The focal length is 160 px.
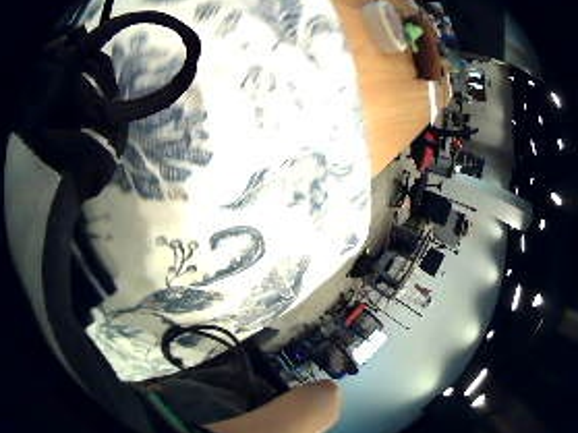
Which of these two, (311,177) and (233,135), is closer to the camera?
(233,135)

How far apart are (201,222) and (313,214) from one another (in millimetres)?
130

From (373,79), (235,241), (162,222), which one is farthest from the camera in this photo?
(373,79)

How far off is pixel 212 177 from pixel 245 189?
0.033 m

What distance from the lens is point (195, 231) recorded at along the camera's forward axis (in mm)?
129

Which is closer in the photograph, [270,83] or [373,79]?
[270,83]

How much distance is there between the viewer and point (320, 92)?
0.164 meters

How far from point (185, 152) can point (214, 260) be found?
0.334 ft

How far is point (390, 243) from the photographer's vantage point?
6.446 ft

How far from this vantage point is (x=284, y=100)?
145 mm

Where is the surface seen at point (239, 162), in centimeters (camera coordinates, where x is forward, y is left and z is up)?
(13.5, 4.5, 4.8)

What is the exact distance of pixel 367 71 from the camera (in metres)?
0.245

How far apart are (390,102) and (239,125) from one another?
42.1cm

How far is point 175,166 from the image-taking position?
0.105 meters

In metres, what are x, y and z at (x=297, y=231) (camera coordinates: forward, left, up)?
(0.194, -0.010, -0.018)

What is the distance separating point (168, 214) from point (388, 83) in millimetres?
532

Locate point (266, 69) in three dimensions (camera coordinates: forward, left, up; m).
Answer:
(0.125, 0.023, 0.154)

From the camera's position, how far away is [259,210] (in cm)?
16.0

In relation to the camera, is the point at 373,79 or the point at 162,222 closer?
the point at 162,222

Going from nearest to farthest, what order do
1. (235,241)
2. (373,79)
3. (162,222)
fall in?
(162,222) → (235,241) → (373,79)

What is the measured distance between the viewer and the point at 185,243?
0.126 m

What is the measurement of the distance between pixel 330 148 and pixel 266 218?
0.122 meters

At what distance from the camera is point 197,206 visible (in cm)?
12.5
